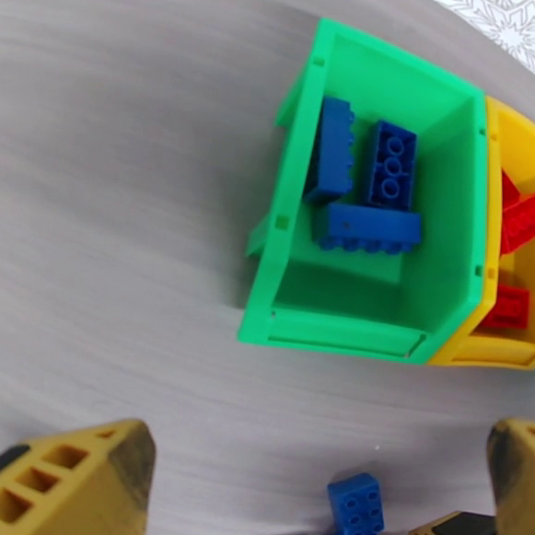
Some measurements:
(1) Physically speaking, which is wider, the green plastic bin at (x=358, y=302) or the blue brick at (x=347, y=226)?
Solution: green plastic bin
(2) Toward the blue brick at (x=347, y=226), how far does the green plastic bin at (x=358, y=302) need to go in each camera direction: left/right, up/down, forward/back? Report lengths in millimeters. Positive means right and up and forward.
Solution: [-10, 47, -32]
